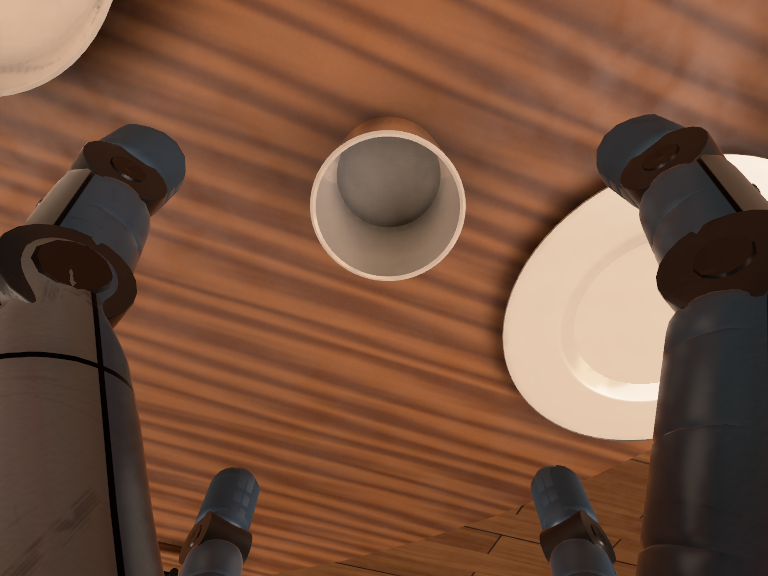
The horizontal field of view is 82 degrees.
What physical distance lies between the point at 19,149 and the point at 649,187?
389 millimetres

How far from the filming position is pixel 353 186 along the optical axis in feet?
1.013

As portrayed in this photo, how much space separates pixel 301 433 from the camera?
432 millimetres

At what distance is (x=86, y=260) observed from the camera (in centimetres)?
6.3

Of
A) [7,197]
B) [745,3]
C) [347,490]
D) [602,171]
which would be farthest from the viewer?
[347,490]

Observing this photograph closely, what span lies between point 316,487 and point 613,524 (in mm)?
1667

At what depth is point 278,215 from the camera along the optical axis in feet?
1.079

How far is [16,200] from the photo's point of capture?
32.7 centimetres

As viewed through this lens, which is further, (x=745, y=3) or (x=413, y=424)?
(x=413, y=424)

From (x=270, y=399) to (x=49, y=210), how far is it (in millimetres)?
368

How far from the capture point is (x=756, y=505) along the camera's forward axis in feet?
0.131

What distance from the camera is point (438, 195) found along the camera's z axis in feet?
1.000

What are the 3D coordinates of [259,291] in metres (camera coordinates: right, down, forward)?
(-0.102, 0.003, 0.359)

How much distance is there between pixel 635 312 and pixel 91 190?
0.381 meters

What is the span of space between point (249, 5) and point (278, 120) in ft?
0.218

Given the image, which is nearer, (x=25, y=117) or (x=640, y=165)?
(x=640, y=165)

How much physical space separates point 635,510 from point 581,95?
182.3 cm

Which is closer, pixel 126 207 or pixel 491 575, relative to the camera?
pixel 126 207

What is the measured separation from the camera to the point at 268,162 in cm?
31.1

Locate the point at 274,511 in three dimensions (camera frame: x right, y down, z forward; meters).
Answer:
(-0.121, 0.247, 0.487)

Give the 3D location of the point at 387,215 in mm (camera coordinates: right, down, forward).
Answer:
(3, -52, 318)

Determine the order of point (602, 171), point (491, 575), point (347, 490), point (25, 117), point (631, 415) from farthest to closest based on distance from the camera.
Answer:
point (491, 575) → point (347, 490) → point (631, 415) → point (25, 117) → point (602, 171)

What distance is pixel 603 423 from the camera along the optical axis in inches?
15.81
